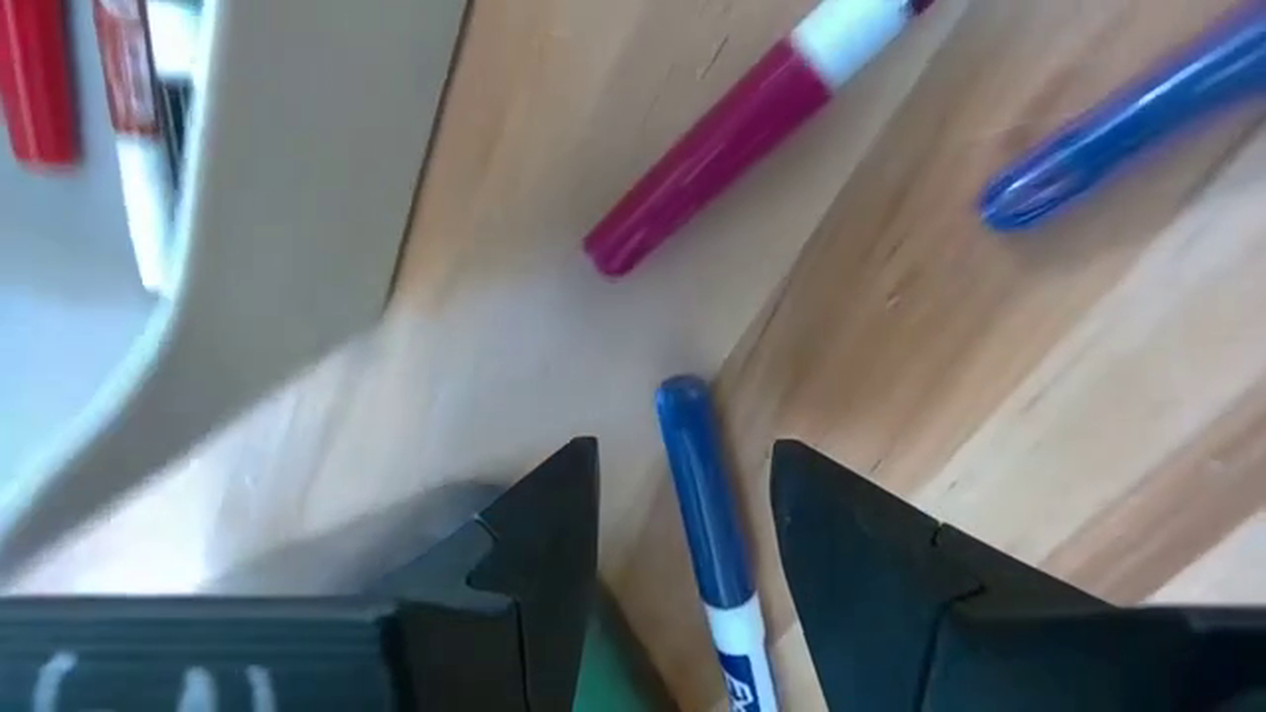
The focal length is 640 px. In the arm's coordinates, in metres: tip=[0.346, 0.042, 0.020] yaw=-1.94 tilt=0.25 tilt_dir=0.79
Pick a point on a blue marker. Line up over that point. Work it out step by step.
Blue marker: pixel (697, 519)
Where the gripper would land: (704, 452)
Offset right in the picture ~ -0.001 m
Offset up in the picture ~ -0.013 m
Picture right, in the arm's axes = (cos(yaw), sin(yaw)) = (cos(-1.94), sin(-1.94)) = (-0.361, -0.933)
Picture up, in the arm's axes = (-sin(yaw), cos(yaw)) = (0.933, -0.361)
Move = offset right * picture right + offset up * picture up = -0.001 * (-0.361, -0.933) + (-0.013) * (0.933, -0.361) = (-0.012, 0.006) m
Goal = tip + move = (0.346, 0.042) + (-0.012, 0.006) = (0.334, 0.048) m
Distance to move = sqrt((-0.012)**2 + 0.006**2) = 0.013 m
Lined up already (within 0.02 m)? 0.013 < 0.02, so yes
